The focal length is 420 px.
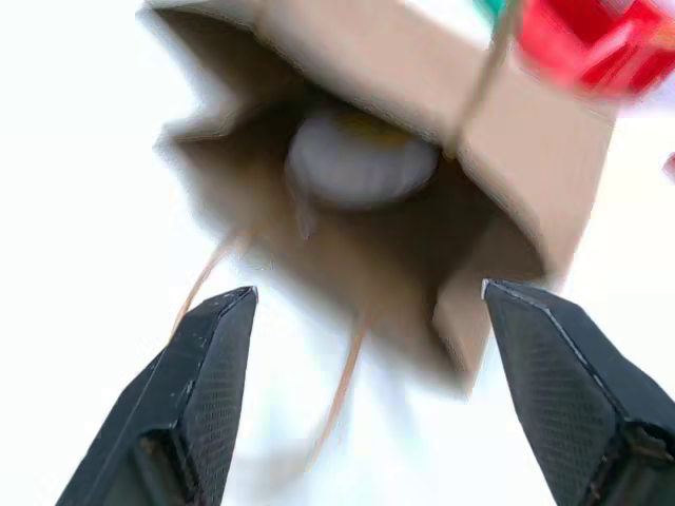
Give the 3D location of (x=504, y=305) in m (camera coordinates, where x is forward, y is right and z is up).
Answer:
(0.090, 0.037, -0.011)

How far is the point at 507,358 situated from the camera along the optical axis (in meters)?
0.091

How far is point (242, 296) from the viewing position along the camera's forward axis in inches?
3.66

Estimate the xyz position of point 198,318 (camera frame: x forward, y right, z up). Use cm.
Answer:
(7.7, -2.5, -1.2)

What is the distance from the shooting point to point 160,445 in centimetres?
5.7

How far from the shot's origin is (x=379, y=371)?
0.199 m

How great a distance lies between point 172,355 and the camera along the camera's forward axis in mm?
67

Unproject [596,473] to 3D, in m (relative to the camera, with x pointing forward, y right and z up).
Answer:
(0.061, 0.039, -0.033)

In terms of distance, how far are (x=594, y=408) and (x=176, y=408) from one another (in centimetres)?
6.1

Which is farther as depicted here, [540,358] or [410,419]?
[410,419]

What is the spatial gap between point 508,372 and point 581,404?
0.028 meters

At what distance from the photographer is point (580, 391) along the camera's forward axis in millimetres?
64

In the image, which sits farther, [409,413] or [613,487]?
[409,413]

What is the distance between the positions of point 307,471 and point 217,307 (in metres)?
0.116

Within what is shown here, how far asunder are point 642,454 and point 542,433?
2.1 cm

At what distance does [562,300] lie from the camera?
0.077m

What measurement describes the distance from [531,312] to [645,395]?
2.3 centimetres

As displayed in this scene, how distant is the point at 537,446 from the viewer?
0.078 metres

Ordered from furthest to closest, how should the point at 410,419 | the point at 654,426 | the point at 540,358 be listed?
the point at 410,419
the point at 540,358
the point at 654,426

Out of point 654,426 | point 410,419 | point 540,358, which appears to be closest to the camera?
point 654,426

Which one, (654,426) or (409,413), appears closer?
(654,426)

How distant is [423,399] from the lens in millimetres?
194
